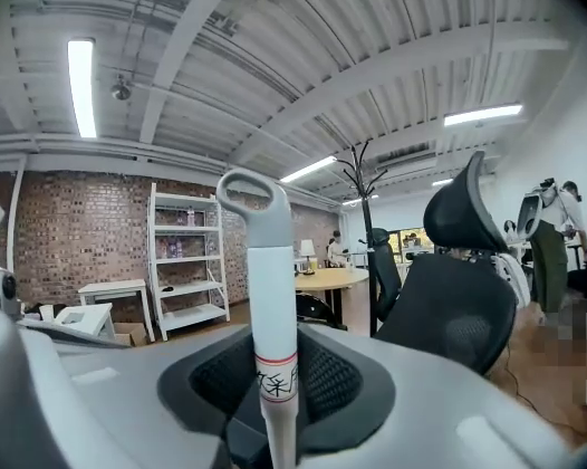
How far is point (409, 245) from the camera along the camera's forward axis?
384.4 centimetres

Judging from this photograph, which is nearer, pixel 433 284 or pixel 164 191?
pixel 433 284

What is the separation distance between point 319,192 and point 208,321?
4.67 m

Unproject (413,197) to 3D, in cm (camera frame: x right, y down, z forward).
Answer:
(356.3, -112.6, 442.2)

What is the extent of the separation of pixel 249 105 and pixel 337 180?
11.020ft

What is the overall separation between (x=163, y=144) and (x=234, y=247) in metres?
2.28

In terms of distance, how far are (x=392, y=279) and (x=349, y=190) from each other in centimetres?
412.8

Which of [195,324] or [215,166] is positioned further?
[215,166]

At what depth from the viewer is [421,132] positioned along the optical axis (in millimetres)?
2360

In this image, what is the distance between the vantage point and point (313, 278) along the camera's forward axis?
5.093 ft

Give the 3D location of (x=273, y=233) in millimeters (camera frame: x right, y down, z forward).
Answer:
(-9, 0, 73)

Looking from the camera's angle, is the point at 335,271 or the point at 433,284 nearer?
the point at 433,284

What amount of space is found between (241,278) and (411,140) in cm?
411.5

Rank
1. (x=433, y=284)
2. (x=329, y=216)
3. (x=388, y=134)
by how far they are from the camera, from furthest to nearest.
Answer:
(x=329, y=216), (x=388, y=134), (x=433, y=284)

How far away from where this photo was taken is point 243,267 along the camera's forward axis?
3.24 meters

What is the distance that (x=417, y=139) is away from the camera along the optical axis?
2.42 m

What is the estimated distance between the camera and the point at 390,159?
140.91 inches

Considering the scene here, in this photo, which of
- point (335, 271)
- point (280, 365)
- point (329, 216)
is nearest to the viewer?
point (280, 365)

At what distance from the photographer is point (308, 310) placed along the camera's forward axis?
92.3cm

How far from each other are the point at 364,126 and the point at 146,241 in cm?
400.5

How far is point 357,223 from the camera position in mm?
5056

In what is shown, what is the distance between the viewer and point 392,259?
4.695 feet

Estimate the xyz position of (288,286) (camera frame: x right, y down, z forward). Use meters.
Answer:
(-0.002, 0.024, 0.074)
